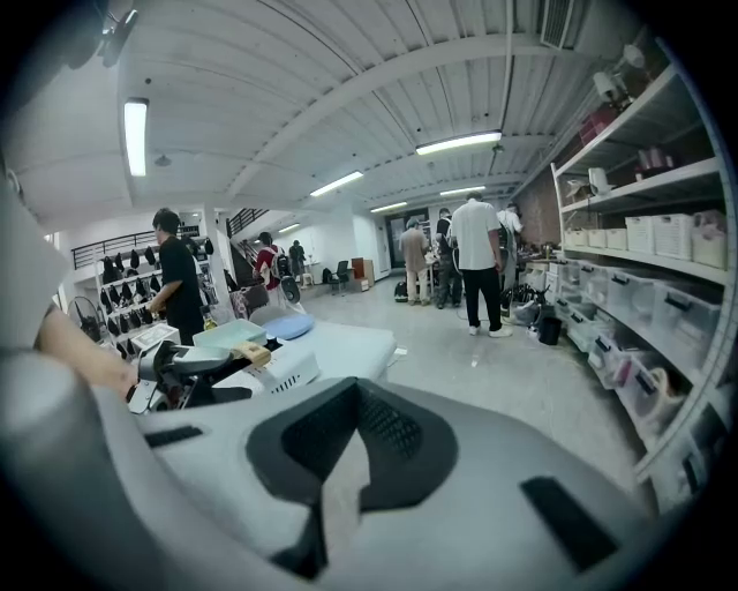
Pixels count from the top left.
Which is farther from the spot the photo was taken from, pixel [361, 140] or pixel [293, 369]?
pixel [361, 140]
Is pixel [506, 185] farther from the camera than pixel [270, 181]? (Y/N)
Y.
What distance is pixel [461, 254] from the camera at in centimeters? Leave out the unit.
179
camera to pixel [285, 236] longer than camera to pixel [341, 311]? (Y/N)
Y.
